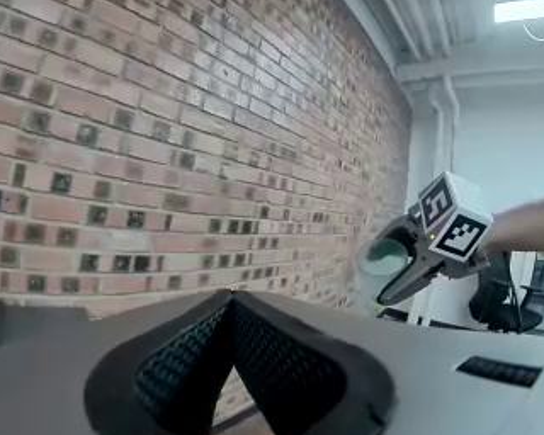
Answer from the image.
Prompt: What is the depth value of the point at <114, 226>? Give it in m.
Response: Approx. 0.557m

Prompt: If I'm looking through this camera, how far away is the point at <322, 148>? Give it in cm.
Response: Approx. 120.3cm

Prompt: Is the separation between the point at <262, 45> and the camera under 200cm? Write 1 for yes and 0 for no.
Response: 1

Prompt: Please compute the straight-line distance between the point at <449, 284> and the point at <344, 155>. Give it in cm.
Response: Approx. 211.2cm

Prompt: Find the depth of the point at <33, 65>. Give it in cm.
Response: Approx. 32.3cm

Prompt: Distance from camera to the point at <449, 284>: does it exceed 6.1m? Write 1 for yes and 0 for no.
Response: 0

